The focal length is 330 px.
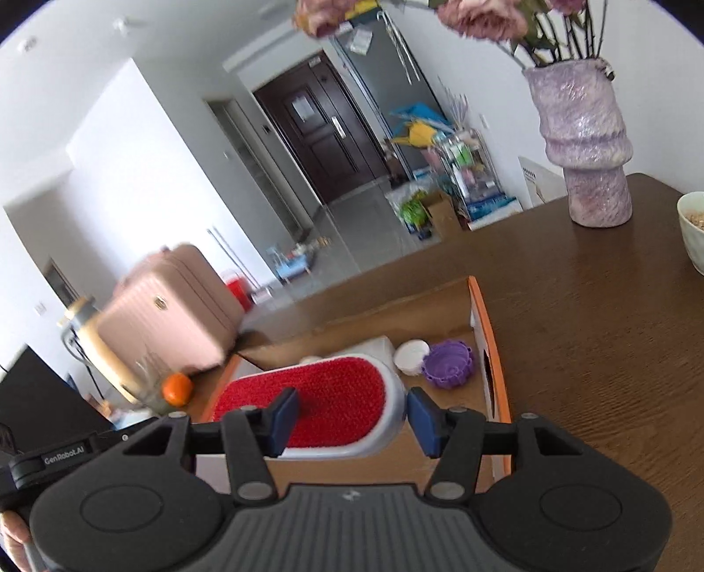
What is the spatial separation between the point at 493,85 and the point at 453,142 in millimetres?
589

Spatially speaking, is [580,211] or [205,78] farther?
[205,78]

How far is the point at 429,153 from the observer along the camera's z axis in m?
2.29

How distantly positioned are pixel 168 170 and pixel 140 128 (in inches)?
20.61

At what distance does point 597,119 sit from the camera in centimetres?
25.3

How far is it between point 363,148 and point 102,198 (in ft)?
10.97

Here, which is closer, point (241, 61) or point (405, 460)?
point (405, 460)

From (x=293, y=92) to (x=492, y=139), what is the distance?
3.47 meters

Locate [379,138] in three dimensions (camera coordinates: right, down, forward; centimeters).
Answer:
(33.5, -241.5, 393.4)

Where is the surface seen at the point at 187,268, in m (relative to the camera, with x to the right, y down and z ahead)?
(-0.307, -0.092, 0.544)

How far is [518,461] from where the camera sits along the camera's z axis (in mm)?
66

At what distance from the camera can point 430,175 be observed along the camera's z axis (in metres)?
2.44

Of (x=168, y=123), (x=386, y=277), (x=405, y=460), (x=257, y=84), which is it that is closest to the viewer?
(x=405, y=460)

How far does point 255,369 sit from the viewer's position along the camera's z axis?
1.432 ft

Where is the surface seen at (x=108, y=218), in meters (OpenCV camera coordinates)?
(-2.533, -1.029, 2.571)

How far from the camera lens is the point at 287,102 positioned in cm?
373.7

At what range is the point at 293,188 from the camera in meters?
4.05

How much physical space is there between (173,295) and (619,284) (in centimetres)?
65.0

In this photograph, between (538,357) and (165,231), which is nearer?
(538,357)

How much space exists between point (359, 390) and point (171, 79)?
3494mm

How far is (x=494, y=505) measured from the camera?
0.05m

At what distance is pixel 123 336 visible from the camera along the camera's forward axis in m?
0.56

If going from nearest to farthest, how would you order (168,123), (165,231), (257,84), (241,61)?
(168,123)
(165,231)
(241,61)
(257,84)
